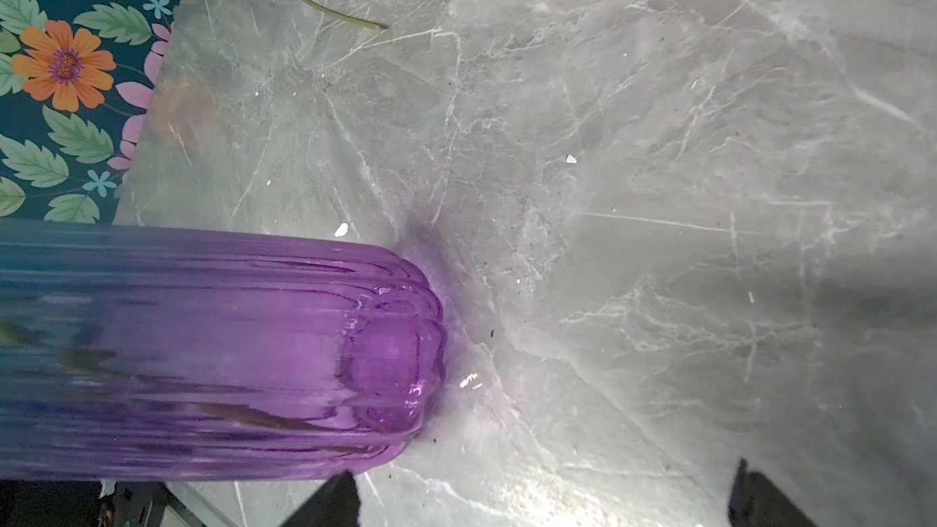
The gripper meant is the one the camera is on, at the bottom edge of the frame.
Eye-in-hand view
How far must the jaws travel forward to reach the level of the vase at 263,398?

66 mm

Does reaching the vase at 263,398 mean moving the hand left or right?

left

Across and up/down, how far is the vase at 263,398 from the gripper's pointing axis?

left 104 mm, down 39 mm

